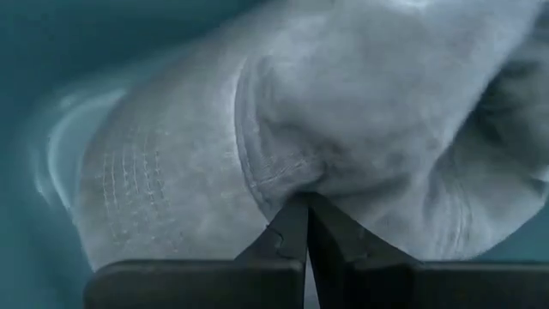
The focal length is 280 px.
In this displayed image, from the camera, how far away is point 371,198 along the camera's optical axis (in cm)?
11.0

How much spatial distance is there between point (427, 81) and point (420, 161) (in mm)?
35

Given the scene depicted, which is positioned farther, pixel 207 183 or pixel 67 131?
pixel 67 131

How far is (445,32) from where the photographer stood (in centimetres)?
12.0

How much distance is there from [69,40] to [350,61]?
0.138m

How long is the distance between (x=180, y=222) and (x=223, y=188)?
0.076 feet

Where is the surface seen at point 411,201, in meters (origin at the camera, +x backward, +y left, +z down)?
(-0.118, -0.058, 0.019)

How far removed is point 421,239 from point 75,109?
0.184 metres

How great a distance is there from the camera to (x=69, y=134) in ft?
0.477

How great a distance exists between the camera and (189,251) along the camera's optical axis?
111 mm

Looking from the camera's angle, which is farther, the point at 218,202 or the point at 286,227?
the point at 218,202

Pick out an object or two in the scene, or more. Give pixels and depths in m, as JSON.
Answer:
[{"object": "grey hat", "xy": [256, 112], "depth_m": 0.113}]

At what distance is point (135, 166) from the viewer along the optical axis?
127mm

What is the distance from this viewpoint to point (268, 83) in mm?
113

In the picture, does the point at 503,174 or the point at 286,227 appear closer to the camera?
the point at 286,227

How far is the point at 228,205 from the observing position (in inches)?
4.39

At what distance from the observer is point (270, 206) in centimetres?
10.5

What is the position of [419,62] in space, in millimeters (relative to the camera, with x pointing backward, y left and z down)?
(-118, -61, -40)
